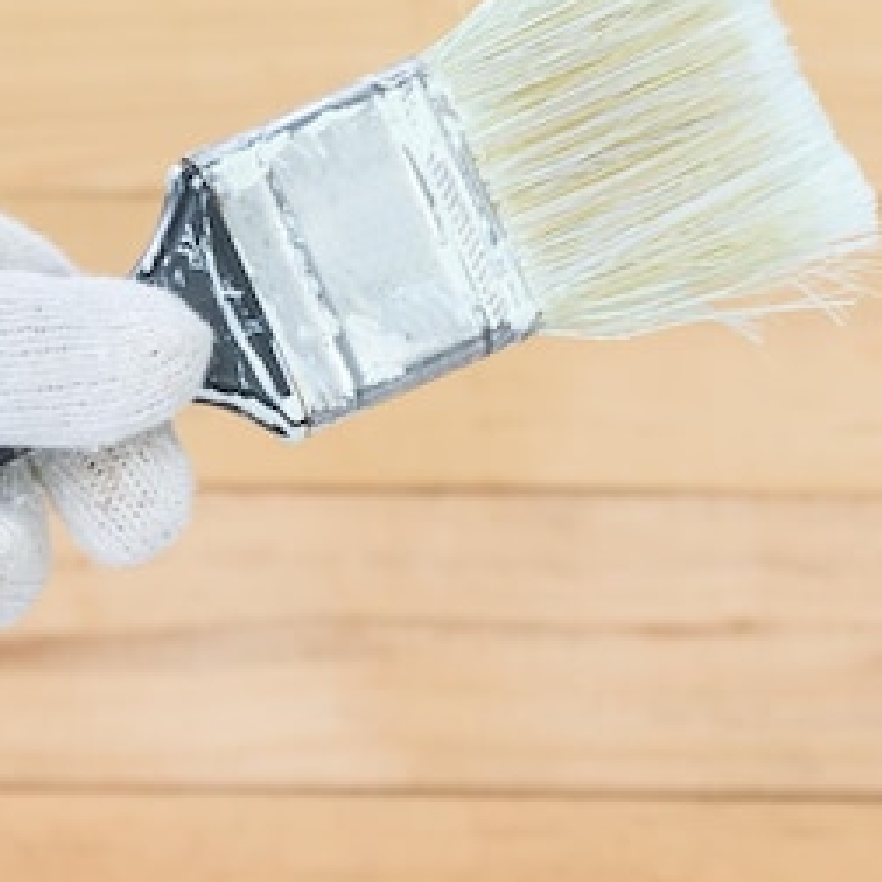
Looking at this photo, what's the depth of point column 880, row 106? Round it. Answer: 72 centimeters.
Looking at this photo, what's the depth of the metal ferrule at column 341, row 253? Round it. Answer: 56 centimeters.
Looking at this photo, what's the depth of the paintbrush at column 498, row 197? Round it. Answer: 57 centimeters.
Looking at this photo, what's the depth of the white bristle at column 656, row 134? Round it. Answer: 57 centimeters.
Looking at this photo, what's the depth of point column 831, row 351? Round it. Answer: 71 centimeters.
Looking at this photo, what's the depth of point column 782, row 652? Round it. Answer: 71 centimeters.
